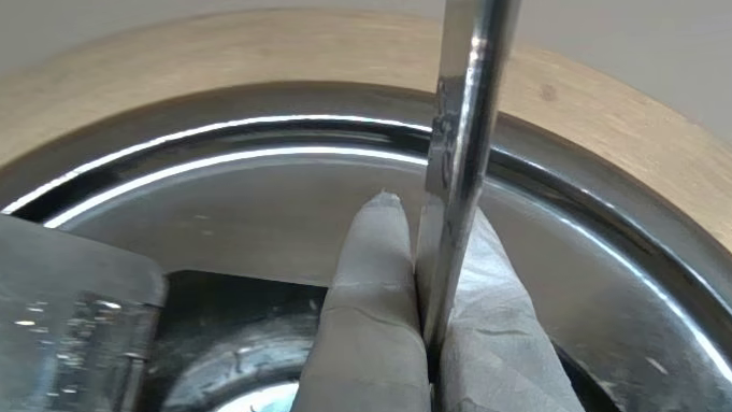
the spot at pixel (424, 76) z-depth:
0.199 metres
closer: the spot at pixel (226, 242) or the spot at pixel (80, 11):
the spot at pixel (226, 242)
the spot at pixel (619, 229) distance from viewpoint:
0.180 metres
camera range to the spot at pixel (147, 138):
0.186 metres
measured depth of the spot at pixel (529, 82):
0.199 metres
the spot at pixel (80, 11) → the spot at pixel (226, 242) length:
0.098 metres
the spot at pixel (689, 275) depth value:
0.173 metres
